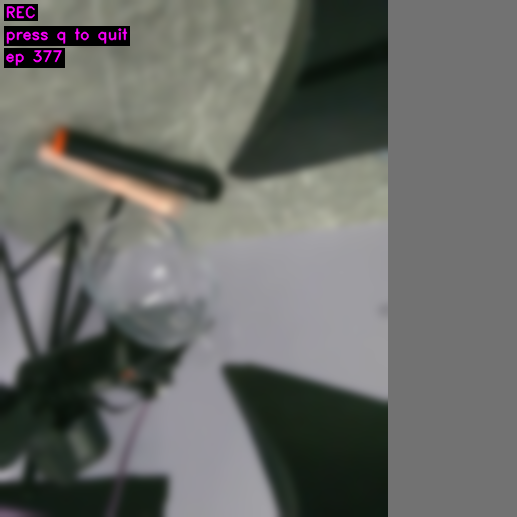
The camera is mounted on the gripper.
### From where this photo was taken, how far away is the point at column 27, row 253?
79.6 centimetres.

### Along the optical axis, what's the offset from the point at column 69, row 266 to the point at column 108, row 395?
10.8 centimetres.

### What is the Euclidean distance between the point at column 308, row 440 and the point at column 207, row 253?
65.5 centimetres.

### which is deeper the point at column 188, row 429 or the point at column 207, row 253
The point at column 207, row 253.

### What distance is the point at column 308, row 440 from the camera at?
8.8 centimetres.

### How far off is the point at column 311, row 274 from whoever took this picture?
65.1 centimetres.

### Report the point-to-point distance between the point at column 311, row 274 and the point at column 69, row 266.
47.8 centimetres.

